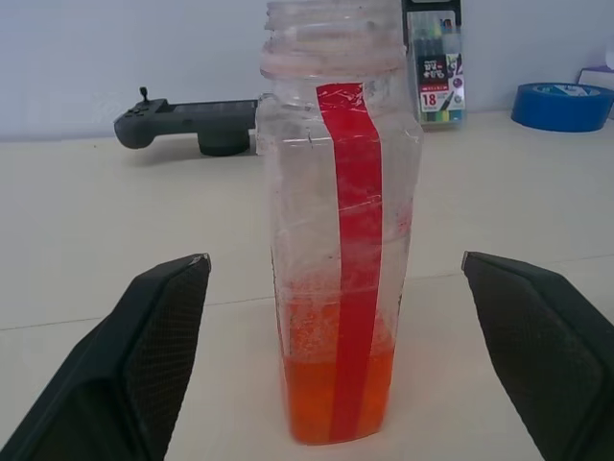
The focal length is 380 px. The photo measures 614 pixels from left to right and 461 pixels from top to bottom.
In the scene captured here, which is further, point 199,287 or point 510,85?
point 510,85

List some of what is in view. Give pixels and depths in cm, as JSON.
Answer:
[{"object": "drink", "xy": [336, 394], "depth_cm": 14.1}]

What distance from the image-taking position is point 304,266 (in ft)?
0.363

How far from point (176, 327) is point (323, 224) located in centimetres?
4.7

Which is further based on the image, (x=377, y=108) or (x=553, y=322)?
(x=377, y=108)

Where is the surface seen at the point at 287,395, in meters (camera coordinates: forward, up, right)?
(0.146, -0.063, -0.008)

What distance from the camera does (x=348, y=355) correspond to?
132 millimetres

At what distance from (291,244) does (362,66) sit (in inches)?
2.01

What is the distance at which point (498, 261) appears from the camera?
0.089m

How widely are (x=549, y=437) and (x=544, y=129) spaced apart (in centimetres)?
57.8

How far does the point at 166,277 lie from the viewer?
0.078m

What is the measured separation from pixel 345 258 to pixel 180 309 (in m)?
0.049

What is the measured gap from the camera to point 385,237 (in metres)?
0.110

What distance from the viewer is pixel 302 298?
0.117m

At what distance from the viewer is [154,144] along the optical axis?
49.8 centimetres

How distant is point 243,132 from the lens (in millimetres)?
444

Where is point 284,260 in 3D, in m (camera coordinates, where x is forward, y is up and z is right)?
(0.109, -0.008, -0.007)

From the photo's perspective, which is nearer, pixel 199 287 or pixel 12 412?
pixel 199 287
